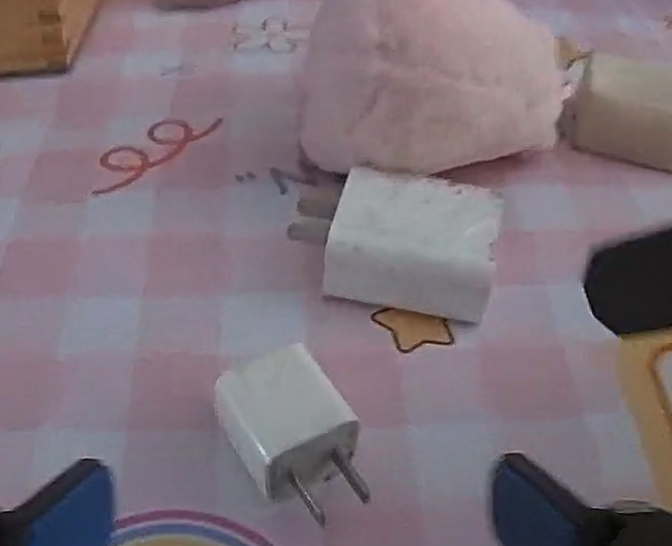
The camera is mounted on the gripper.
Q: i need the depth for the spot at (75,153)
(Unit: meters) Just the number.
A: 0.296
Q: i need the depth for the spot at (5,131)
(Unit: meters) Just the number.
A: 0.307
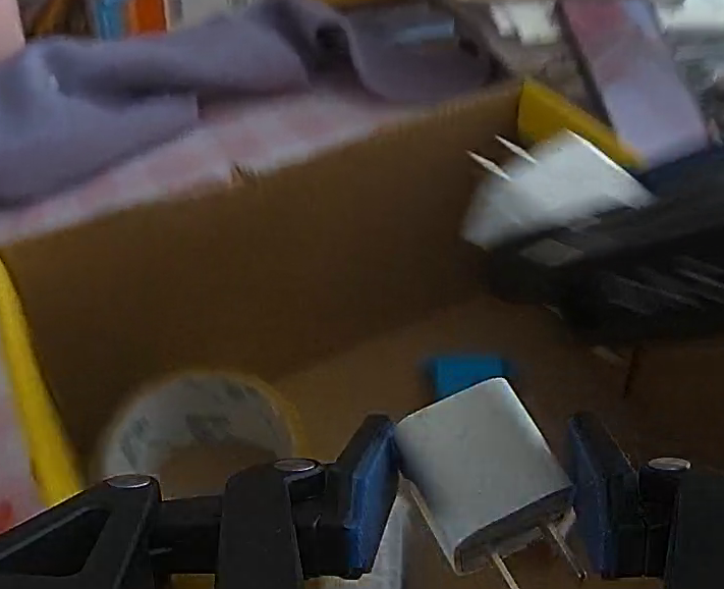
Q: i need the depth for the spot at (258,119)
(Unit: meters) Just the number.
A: 0.543
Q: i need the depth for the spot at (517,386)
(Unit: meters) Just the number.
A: 0.345
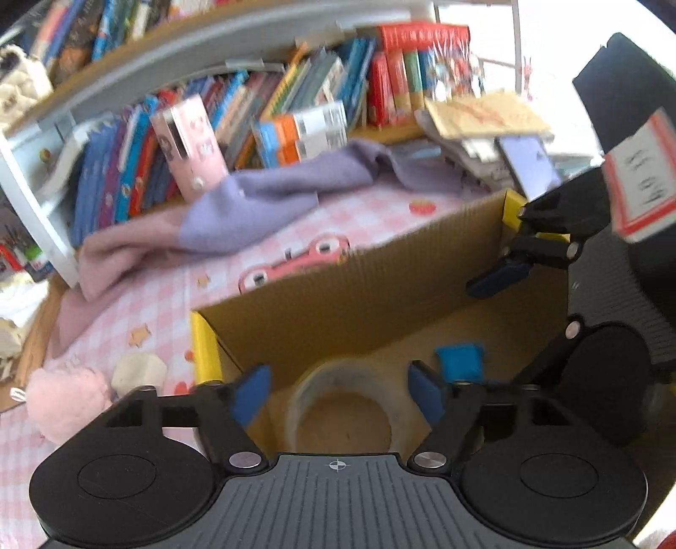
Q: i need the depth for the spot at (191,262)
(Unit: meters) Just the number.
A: 0.412
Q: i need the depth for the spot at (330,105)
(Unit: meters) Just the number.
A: 0.452
